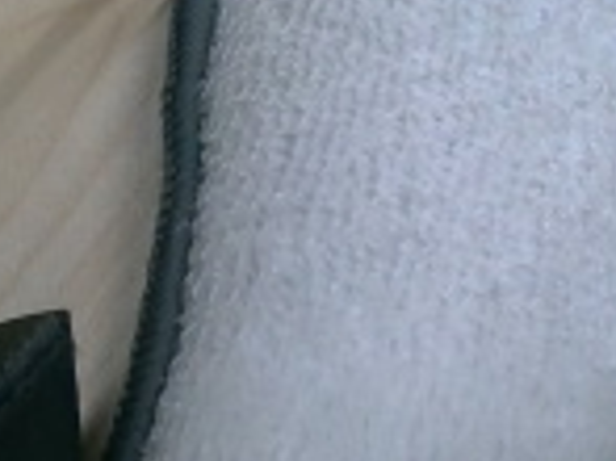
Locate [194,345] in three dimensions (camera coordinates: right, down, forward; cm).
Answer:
(-1.2, 1.2, 9.6)

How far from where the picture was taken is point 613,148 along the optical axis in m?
0.118

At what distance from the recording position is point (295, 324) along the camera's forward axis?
97 mm

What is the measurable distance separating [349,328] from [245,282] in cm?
1.2

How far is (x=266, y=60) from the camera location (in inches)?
4.61

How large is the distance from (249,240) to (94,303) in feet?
0.085

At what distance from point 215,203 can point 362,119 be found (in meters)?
0.021

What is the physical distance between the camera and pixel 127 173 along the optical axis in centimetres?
12.4

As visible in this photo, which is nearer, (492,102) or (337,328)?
(337,328)

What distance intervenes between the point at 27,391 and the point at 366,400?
0.035 meters

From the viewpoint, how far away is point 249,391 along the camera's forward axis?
0.093 metres

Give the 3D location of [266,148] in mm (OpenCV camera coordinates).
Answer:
(-5, -9, 108)

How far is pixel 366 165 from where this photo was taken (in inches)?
4.29

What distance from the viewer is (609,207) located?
0.112 meters

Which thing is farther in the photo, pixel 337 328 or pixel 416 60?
pixel 416 60

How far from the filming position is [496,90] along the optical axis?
4.75 inches

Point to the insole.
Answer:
[513, 370]
